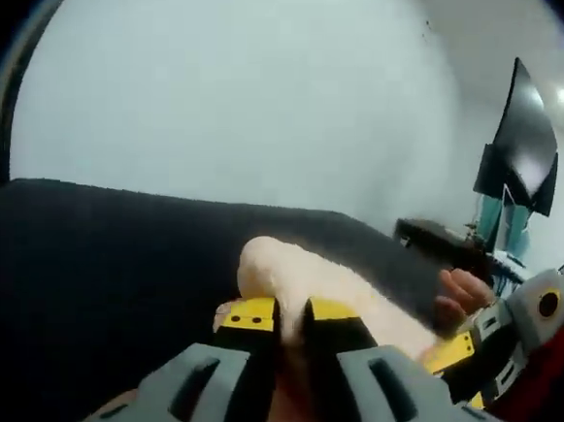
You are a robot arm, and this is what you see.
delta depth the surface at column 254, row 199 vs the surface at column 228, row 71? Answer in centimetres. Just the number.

20.1

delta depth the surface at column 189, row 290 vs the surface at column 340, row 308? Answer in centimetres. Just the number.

11.7

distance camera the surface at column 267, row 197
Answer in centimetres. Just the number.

64.3

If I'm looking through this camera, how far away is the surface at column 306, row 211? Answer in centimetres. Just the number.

69.3

